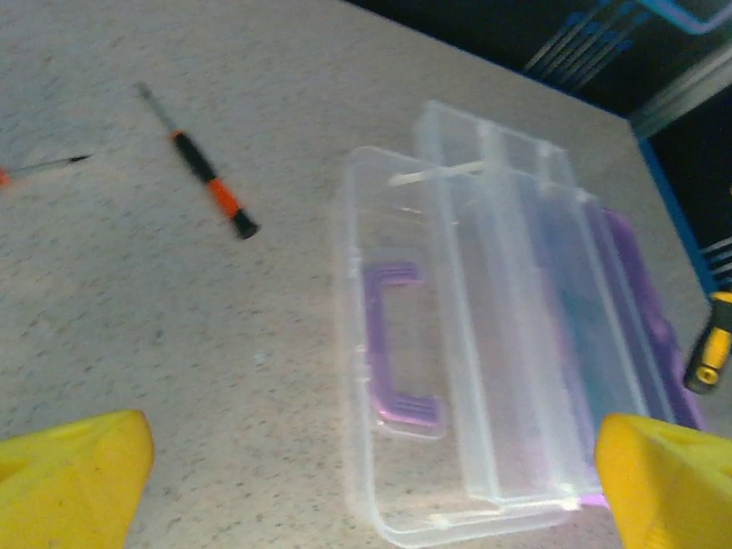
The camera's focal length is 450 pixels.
farther from camera (the black-and-orange screwdriver @ (206, 178) vs pixel (708, 451)) - the black-and-orange screwdriver @ (206, 178)
depth of pixel (334, 74) - 44.9 cm
pixel (428, 16) distance to camera - 56.4 cm
lens-to-pixel (544, 23) distance - 59.6 cm
estimated depth of pixel (269, 286) - 32.0 cm
pixel (459, 347) or pixel (443, 374) in front - pixel (459, 347)
